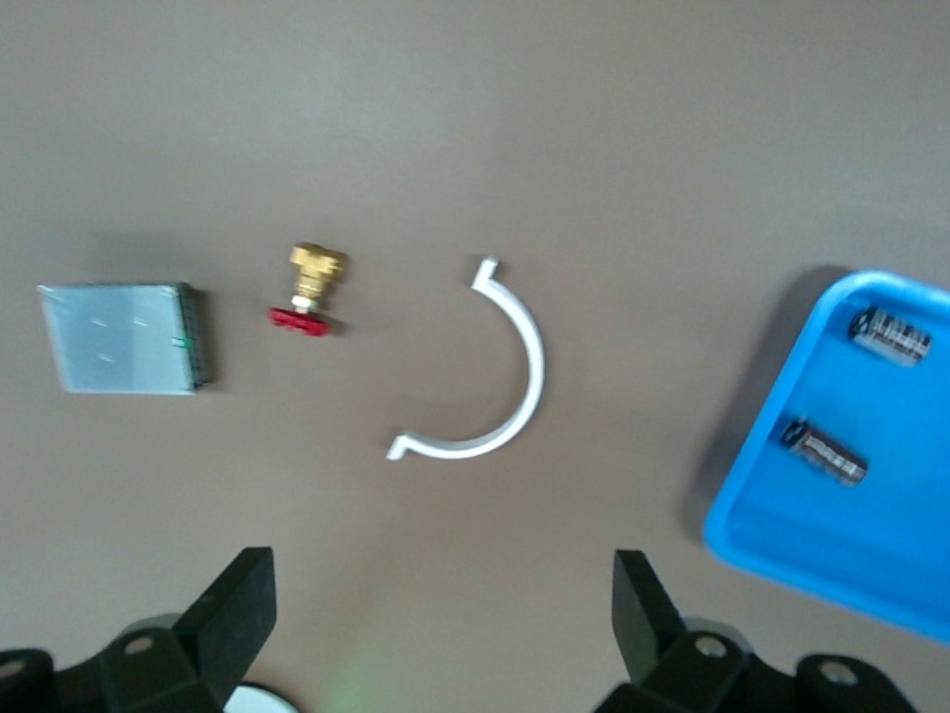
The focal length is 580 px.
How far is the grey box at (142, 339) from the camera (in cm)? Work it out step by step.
Real size: about 13.7 cm
Edge pixels: (50, 341), (207, 338)
Size in the image = sqrt((207 - 50)^2 + (341 - 338)^2) = 157 px
Distance from the camera = focal length * real size / size in the image = 580 * 13.7 / 157 = 50.6 cm
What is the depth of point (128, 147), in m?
0.499
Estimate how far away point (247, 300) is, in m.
0.522
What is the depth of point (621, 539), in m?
0.533
